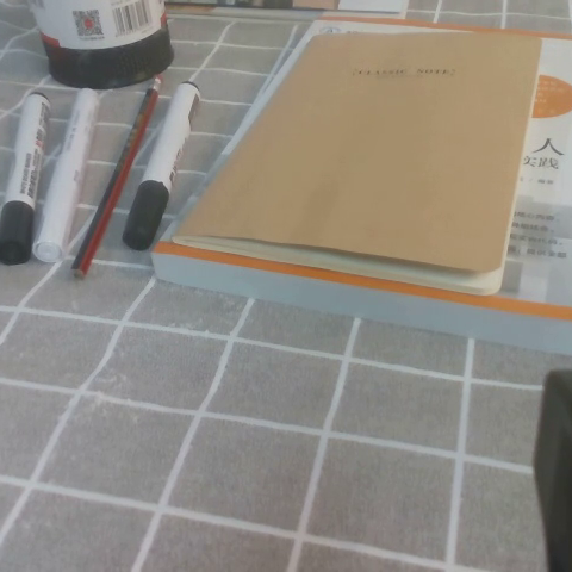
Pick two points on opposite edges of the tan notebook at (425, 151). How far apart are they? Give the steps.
Physical span ≈ 13.5 cm
Opposite edges: (254, 124), (519, 167)
Apparent span = √((519 − 254)² + (167 − 124)²) = 268 px
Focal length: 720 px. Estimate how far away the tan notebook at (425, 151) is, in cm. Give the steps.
Distance from the camera = focal length × physical span ÷ apparent span = 720 × 13.5 ÷ 268 = 36.3 cm
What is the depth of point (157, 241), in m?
0.319
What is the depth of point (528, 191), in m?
0.335
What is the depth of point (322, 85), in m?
0.398
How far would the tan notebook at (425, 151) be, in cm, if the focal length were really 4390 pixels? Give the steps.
Distance from the camera = focal length × physical span ÷ apparent span = 4390 × 13.5 ÷ 268 = 221.1 cm
